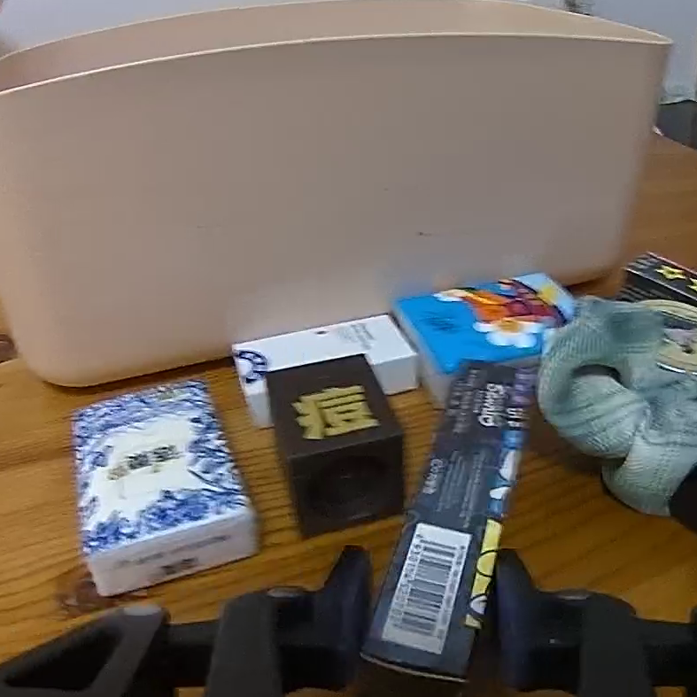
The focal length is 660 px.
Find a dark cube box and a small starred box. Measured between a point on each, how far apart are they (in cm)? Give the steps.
Dark cube box: at (334, 422), depth ≈ 17.3 cm
Small starred box: at (162, 501), depth ≈ 16.0 cm
Offset across the image ≈ 4.9 cm
Depth offset = 17.3 − 16.0 = 1.3 cm
Total distance = √(offset across the image² + depth offset²) = √(4.9² + 1.3²) = 5.1 cm
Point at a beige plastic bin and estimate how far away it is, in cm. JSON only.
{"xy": [176, 189], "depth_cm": 18.5}
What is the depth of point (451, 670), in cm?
11.9
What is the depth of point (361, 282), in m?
0.235
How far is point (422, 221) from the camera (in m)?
0.229
